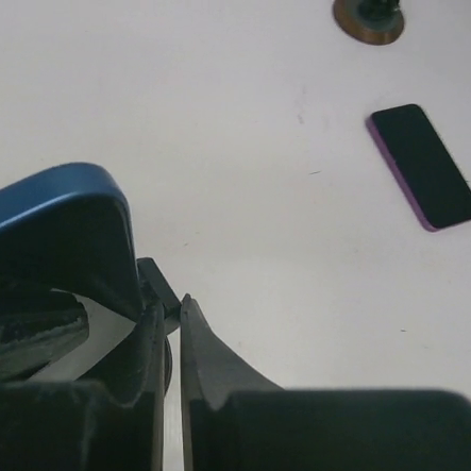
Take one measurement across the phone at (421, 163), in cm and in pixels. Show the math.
Physical size ≈ 14.5 cm
Edge pixels: (390, 108), (456, 224)
Size in pixels = sqrt((456 - 390)^2 + (224 - 108)^2) = 133 px
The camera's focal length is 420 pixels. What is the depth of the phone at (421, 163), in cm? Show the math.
Distance from the camera = focal length * physical size / size in pixels = 420 * 14.5 / 133 = 45.8 cm
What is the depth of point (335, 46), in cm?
49.7
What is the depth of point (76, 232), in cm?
10.0
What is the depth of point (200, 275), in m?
0.372
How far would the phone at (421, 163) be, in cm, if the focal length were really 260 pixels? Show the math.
Distance from the camera = focal length * physical size / size in pixels = 260 * 14.5 / 133 = 28.3 cm
